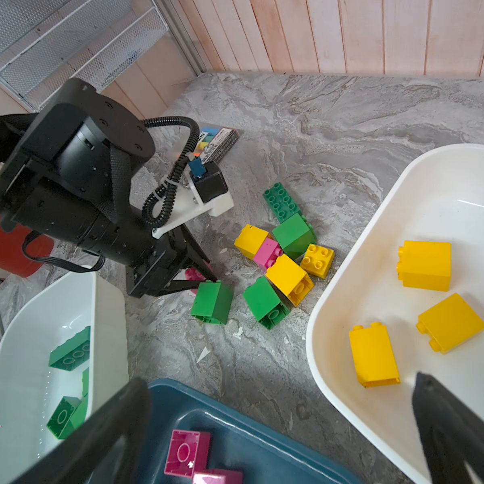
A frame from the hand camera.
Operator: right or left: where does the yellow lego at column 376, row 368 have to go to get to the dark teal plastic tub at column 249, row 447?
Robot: left
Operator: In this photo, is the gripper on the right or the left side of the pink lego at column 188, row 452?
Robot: right
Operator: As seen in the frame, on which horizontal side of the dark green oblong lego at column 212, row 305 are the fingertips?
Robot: right
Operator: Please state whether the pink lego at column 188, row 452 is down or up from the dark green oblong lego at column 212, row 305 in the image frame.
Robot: down
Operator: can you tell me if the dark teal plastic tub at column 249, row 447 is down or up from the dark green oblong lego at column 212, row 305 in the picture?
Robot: down
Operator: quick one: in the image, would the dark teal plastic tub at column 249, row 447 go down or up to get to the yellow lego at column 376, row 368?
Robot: up
